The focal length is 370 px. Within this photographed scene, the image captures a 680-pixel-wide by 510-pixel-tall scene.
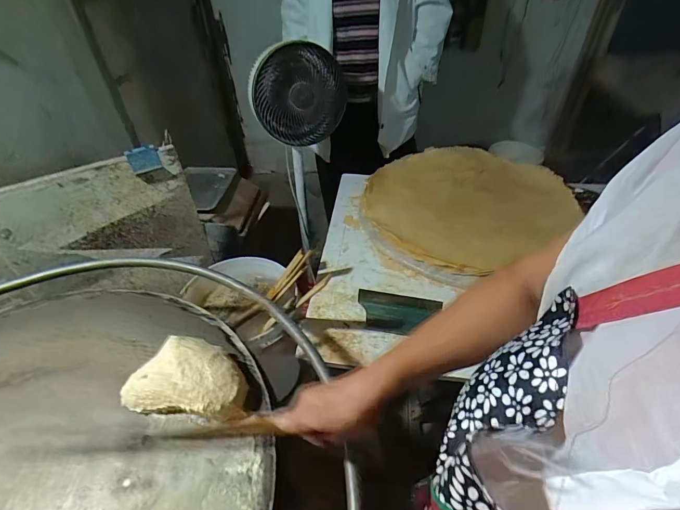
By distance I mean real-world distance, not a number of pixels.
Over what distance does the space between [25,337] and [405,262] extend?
2.520ft

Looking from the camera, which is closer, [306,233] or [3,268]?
[3,268]

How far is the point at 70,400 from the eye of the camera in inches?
19.51

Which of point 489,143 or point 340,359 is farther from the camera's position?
point 489,143

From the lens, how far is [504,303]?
37.8 centimetres

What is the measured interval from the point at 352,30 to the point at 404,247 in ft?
2.59

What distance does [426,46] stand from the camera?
1.26 m

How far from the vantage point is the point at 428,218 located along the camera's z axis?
104.8 cm

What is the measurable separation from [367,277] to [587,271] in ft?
2.37

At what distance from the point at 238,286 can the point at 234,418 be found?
27.1cm

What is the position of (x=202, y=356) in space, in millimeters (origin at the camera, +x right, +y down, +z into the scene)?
(-183, 135, 489)

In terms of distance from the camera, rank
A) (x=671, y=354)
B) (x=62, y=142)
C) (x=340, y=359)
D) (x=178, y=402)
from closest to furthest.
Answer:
1. (x=671, y=354)
2. (x=178, y=402)
3. (x=340, y=359)
4. (x=62, y=142)

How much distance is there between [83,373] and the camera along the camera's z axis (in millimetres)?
531

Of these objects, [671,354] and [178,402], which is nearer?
[671,354]

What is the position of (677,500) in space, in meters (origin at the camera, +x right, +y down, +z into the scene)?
(0.120, 0.087, 0.131)

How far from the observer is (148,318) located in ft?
1.98

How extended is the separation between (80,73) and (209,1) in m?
1.26

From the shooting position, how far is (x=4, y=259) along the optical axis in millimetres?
804

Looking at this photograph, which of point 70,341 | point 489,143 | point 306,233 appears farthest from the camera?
point 489,143

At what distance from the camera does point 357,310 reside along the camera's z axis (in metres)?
0.85

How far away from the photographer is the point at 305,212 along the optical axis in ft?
4.71

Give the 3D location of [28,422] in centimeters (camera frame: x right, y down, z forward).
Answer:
(-39.9, 21.5, 47.3)

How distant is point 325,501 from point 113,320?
72.9 centimetres
